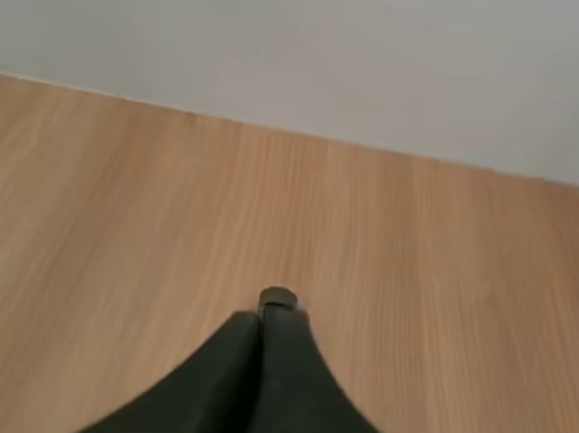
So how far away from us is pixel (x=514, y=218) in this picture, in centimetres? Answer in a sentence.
Pixel (x=514, y=218) sits 57.1 centimetres from the camera.
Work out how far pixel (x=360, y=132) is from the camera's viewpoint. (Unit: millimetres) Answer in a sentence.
Pixel (x=360, y=132) sits 606 millimetres from the camera.
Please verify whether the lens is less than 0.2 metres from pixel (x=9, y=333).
nope
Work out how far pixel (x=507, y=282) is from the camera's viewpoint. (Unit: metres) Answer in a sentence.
The distance from the camera to pixel (x=507, y=282) is 0.510 metres.
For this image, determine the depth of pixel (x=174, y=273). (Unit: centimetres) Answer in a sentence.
Along the camera's viewing axis, pixel (x=174, y=273) is 46.8 centimetres out.
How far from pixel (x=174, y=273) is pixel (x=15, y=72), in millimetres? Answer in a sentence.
The distance of pixel (x=15, y=72) from pixel (x=174, y=273) is about 282 millimetres.
